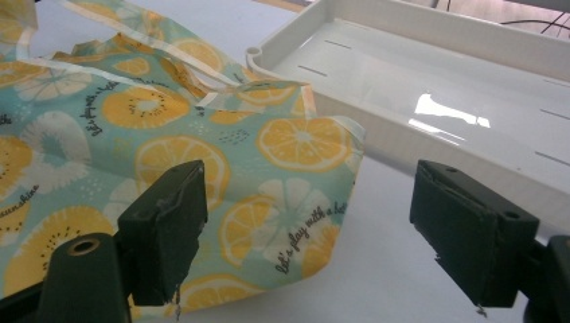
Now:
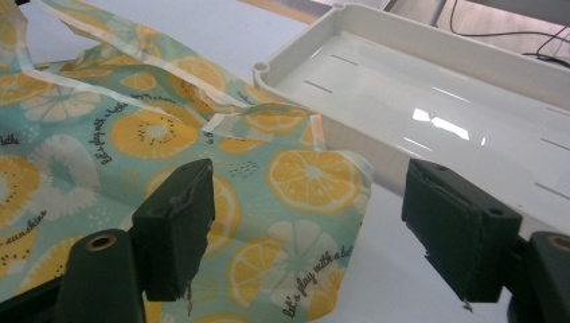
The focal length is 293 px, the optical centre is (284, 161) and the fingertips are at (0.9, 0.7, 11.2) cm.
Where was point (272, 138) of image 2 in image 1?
[263, 110]
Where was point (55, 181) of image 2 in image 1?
[47, 157]
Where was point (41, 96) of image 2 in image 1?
[34, 79]
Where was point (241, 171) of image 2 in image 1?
[231, 138]
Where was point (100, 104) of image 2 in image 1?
[91, 83]
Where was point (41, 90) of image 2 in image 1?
[34, 74]
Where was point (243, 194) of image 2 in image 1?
[233, 157]
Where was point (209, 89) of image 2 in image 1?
[205, 69]
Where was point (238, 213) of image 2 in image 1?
[227, 174]
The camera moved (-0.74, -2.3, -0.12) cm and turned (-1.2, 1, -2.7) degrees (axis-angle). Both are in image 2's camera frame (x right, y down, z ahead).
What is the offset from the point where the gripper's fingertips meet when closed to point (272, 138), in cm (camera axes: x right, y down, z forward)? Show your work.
In image 1: (263, 110)
Lens distortion: small
Without the rotation = (263, 110) rotated by (1.2, -1, 2.7) degrees = (260, 103)
Parallax in y = 103 - 138 = -35 px
Pixels from centre = 103 - 161 = -58 px
Depth = (focal length * move down - pixels from centre * move ahead) / parallax = (293 * (-2.3) - (-58) * (-0.12)) / (-35) = (-673.9 - 6.96) / (-35) = -680.86 / (-35) = 19.5 cm
Right of the camera = (x - centre x) * depth / focal length = (272 - 284) * 19.5 / 293 = -0.8 cm
Down from the camera = (y - centre y) * depth / focal length = (138 - 161) * 19.5 / 293 = -1.5 cm
From the fingertips = (right, down, depth) - fingertips = (-0.8, -1.5, 19.5) - (0.9, 0.7, 11.2) = (-1.7, -2.2, 8.3) cm
Would the fingertips close on that exact spot? no
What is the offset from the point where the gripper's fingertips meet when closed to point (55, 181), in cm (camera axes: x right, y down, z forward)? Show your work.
In image 1: (47, 157)
Lens distortion: small
Without the rotation = (47, 157) rotated by (1.2, -1, 2.7) degrees = (39, 139)
Parallax in y = 139 - 181 = -42 px
Pixels from centre = 139 - 161 = -22 px
Depth = (focal length * move down - pixels from centre * move ahead) / parallax = (293 * (-2.3) - (-22) * (-0.12)) / (-42) = (-673.9 - 2.64) / (-42) = -676.54 / (-42) = 16.1 cm
Right of the camera = (x - centre x) * depth / focal length = (55 - 284) * 16.1 / 293 = -12.6 cm
Down from the camera = (y - centre y) * depth / focal length = (181 - 161) * 16.1 / 293 = 1.1 cm
From the fingertips = (right, down, depth) - fingertips = (-12.6, 1.1, 16.1) - (0.9, 0.7, 11.2) = (-13.5, 0.4, 4.9) cm
Would the fingertips close on that exact spot? no
